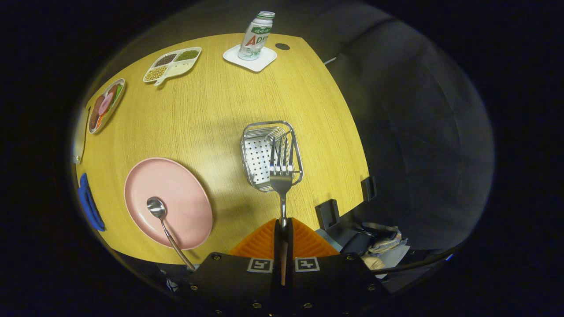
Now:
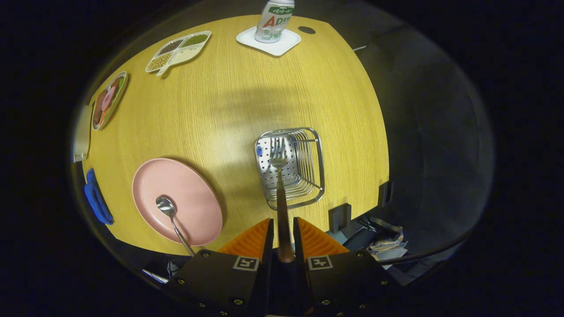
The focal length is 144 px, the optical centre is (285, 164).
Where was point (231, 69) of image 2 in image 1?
[218, 83]
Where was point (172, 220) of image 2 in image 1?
[162, 223]
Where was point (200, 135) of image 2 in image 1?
[191, 139]
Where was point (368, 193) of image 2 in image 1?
[351, 188]
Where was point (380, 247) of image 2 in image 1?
[379, 248]
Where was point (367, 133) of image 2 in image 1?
[340, 133]
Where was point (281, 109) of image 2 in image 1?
[261, 116]
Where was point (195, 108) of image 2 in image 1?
[188, 115]
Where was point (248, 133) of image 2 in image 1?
[234, 136]
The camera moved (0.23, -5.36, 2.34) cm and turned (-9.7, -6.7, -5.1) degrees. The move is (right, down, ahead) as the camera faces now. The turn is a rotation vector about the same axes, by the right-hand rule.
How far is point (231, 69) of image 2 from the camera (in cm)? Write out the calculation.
In image 1: (218, 83)
Lens distortion: too large to triangulate
Depth by eye ≈ 21.4 cm
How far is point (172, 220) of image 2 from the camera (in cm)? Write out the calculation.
In image 1: (162, 223)
Lens distortion: too large to triangulate
Depth by eye ≈ 19.9 cm
